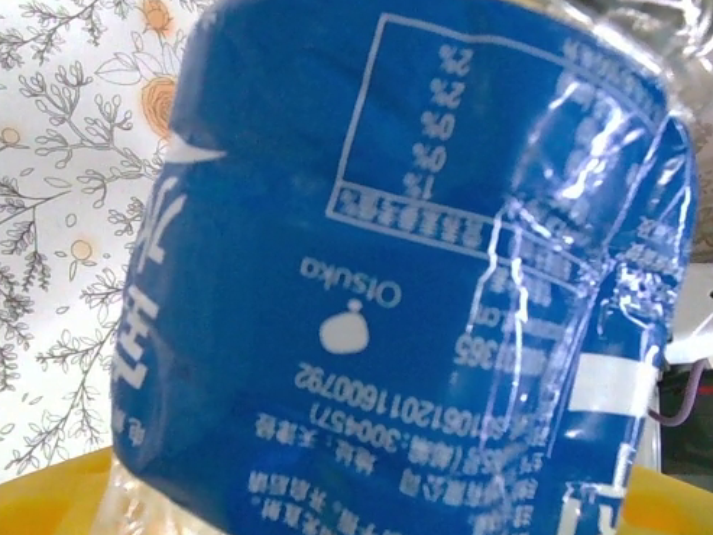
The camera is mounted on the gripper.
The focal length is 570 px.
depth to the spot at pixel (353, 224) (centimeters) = 5.5
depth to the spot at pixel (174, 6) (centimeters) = 31.1
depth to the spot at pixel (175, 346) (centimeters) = 5.8
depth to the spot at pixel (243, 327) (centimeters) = 5.6
